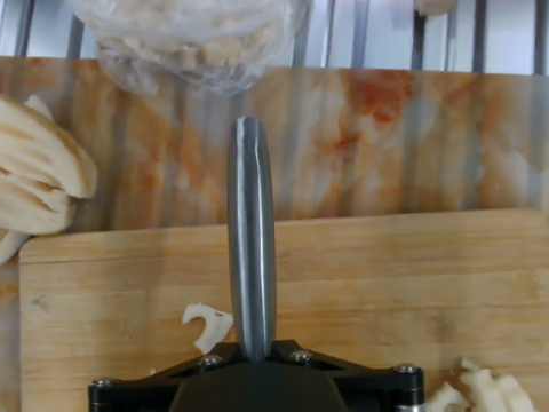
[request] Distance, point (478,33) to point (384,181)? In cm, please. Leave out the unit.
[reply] 12.0
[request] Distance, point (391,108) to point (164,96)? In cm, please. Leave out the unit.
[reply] 15.8
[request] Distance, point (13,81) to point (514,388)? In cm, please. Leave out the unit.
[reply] 38.5
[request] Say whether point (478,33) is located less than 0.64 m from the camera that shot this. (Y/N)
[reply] Y
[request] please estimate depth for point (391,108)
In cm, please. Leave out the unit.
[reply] 35.5
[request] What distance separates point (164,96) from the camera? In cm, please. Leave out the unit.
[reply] 36.5
